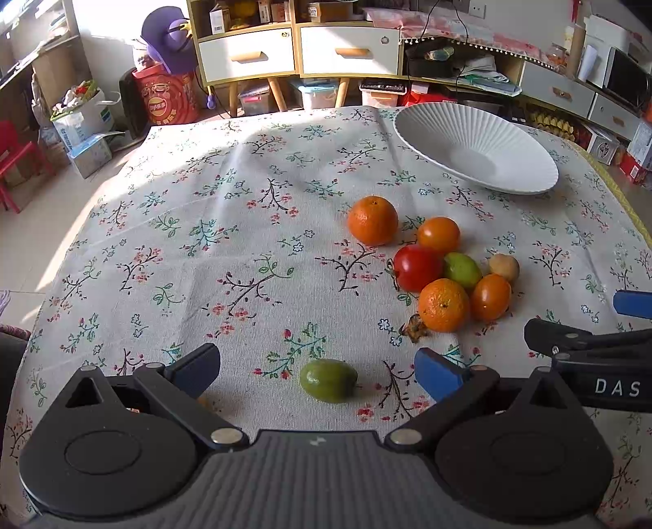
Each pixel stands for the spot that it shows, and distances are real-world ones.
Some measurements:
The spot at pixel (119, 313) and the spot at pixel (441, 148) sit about 39.5 centimeters from each other.
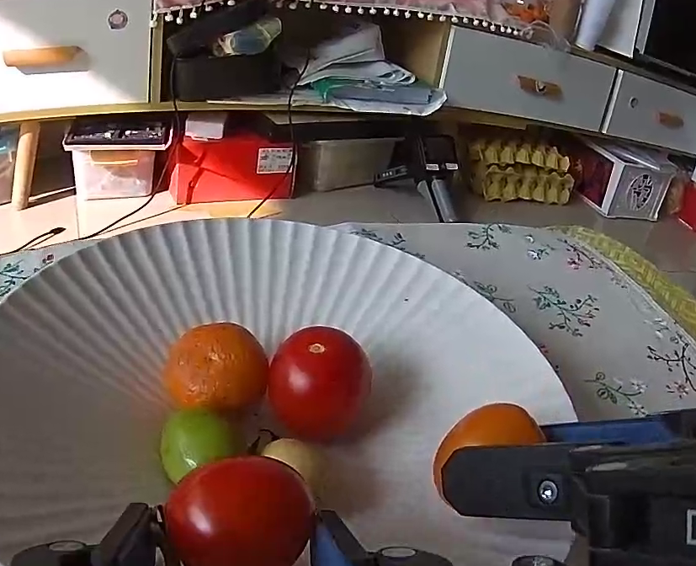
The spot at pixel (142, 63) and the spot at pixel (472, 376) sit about 88.7 centimeters from each other.
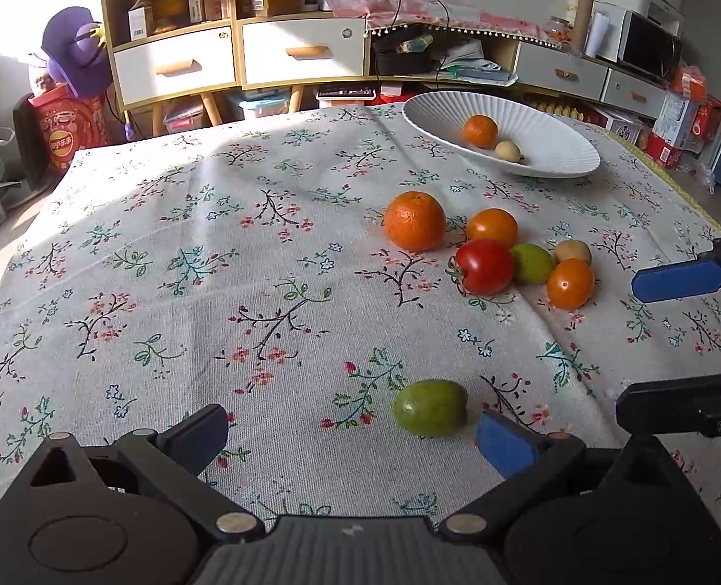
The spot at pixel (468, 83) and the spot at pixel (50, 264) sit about 131.1 centimeters from each other.
